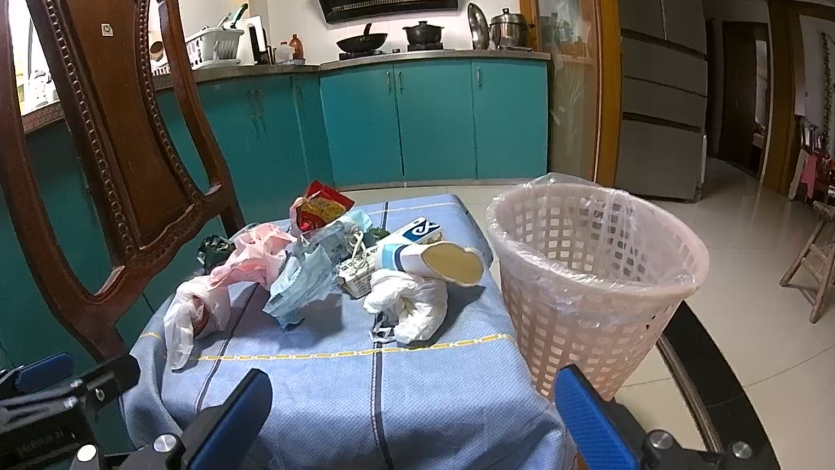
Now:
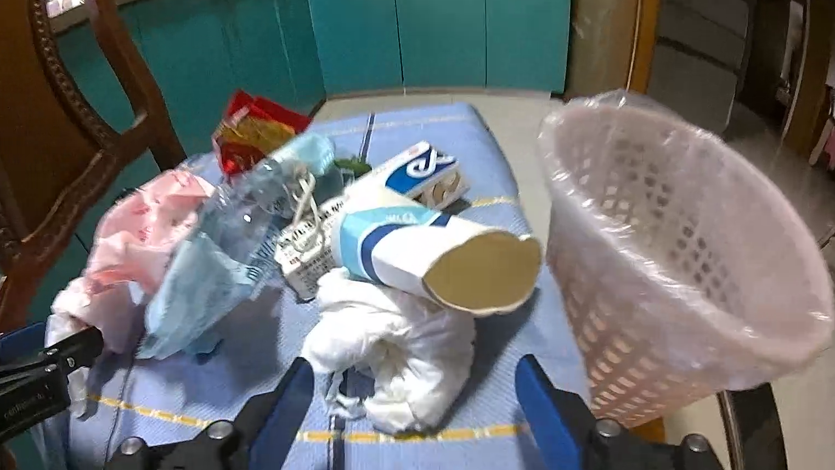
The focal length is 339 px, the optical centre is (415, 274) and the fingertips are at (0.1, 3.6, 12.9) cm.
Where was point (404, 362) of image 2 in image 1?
[413, 306]
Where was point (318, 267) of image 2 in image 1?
[365, 279]
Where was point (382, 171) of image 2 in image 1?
[398, 232]
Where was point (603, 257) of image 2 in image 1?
[517, 266]
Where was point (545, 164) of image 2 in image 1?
[488, 224]
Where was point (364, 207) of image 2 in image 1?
[393, 242]
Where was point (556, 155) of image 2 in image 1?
[497, 220]
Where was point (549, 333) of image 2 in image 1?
[489, 305]
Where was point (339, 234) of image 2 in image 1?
[382, 253]
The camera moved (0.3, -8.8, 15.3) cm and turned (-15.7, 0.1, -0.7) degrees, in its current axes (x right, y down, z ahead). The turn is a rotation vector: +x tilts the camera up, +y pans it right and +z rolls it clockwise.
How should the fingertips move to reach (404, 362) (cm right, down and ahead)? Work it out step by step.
Same point in image 1: (413, 306)
Lens distortion: small
With the camera's turn undone = (413, 306) rotated by (15.7, -0.1, 0.7) degrees = (413, 212)
Disparity in y = 212 - 362 = -150 px
Pixels from centre = 212 - 274 = -62 px
Depth = (focal length * move down - pixels from centre * move ahead) / disparity = (339 * (-8.8) - (-62) * 15.3) / (-150) = (-2983.2 - (-948.6)) / (-150) = -2034.6 / (-150) = 13.6 cm
Right of the camera = (x - centre x) * depth / focal length = (404 - 415) * 13.6 / 339 = -0.4 cm
Down from the camera = (y - centre y) * depth / focal length = (362 - 274) * 13.6 / 339 = 3.5 cm
Offset = (right, down, depth) - fingertips = (-0.4, 3.5, 13.6) - (0.1, 3.6, 12.9) = (-0.5, -0.1, 0.7) cm
Would closing now pinch that exact spot? maybe
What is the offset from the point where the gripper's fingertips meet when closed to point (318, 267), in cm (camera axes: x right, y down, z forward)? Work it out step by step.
Same point in image 1: (365, 279)
Lens distortion: small
With the camera's turn undone = (365, 279) rotated by (15.7, -0.1, 0.7) degrees = (363, 183)
Disparity in y = 183 - 267 = -84 px
Pixels from centre = 183 - 274 = -91 px
Depth = (focal length * move down - pixels from centre * move ahead) / disparity = (339 * (-8.8) - (-91) * 15.3) / (-84) = (-2983.2 - (-1392.3)) / (-84) = -1590.9 / (-84) = 18.9 cm
Right of the camera ≈ -5.6 cm
Down from the camera ≈ -0.4 cm
Offset = (right, down, depth) - fingertips = (-5.6, -0.4, 18.9) - (0.1, 3.6, 12.9) = (-5.7, -4.0, 6.0) cm
Would closing now pinch that exact spot? no
